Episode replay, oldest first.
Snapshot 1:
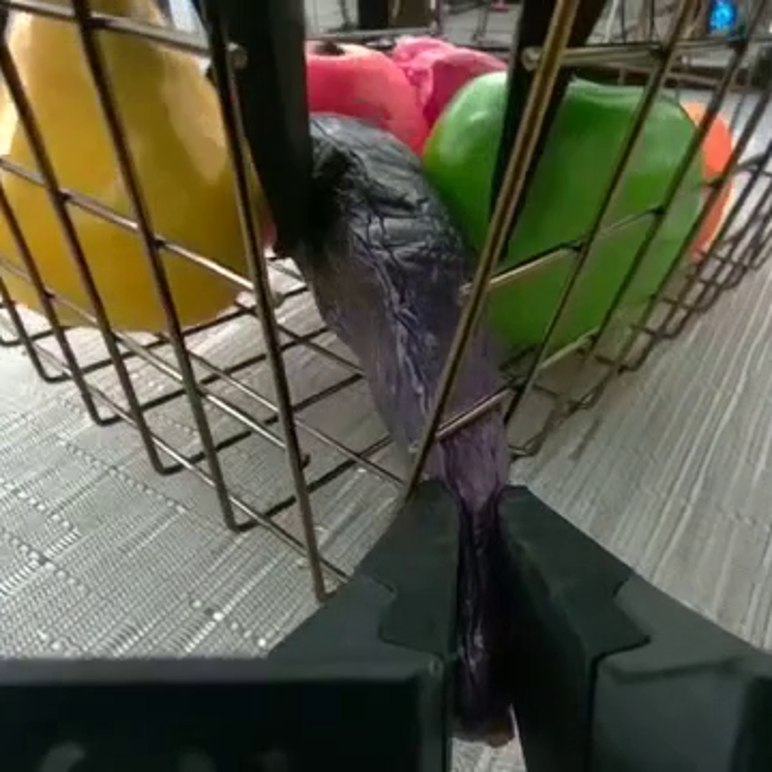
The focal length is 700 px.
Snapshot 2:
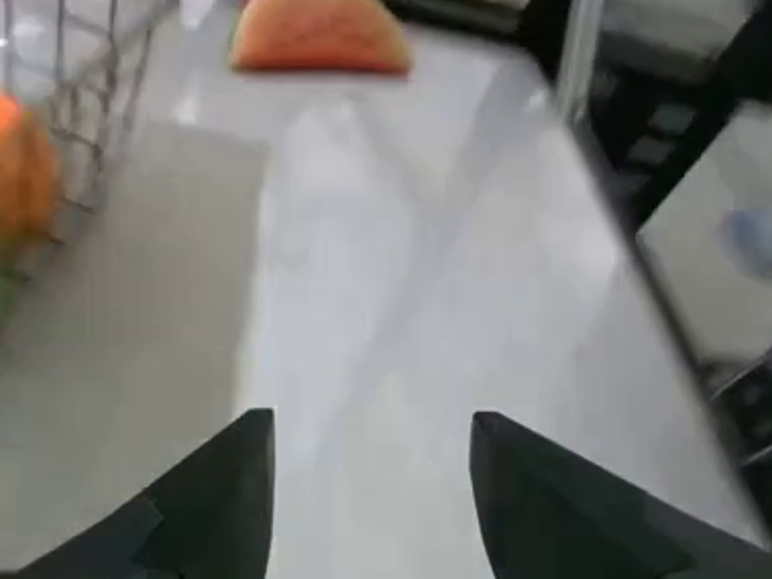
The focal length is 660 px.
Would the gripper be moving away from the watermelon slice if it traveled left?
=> No
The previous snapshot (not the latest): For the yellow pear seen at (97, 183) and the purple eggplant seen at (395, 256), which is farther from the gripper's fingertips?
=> yellow pear
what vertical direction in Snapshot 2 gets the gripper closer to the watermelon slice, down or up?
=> up
